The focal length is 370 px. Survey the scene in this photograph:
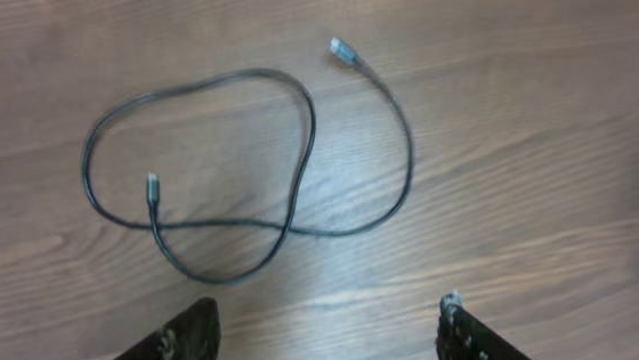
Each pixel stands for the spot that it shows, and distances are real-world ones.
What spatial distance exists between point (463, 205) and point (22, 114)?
18.35 inches

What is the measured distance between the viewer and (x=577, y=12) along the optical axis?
17.65 inches

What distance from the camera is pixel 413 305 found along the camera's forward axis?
391mm

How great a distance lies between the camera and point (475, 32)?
43.2 cm

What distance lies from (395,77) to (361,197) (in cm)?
14.1

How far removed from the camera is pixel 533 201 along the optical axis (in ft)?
1.36

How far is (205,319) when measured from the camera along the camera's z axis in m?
0.09

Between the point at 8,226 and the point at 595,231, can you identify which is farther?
the point at 595,231

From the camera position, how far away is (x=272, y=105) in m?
0.40

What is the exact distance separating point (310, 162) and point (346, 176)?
1.60 inches

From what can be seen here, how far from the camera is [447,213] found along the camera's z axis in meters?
0.41

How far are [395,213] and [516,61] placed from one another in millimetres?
236

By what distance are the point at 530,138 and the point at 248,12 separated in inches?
13.83

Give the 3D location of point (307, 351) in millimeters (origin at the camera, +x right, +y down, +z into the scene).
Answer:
(-12, 176, 376)

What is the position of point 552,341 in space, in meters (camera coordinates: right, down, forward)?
(0.264, 0.182, 0.401)

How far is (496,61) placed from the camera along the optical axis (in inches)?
16.97

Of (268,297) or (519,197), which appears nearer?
(268,297)

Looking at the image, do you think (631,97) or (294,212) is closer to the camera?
(294,212)

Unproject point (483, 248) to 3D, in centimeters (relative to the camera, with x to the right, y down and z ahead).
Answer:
(18.3, 7.7, 40.5)

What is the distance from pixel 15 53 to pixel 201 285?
0.30m

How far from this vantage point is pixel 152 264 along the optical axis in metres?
0.37
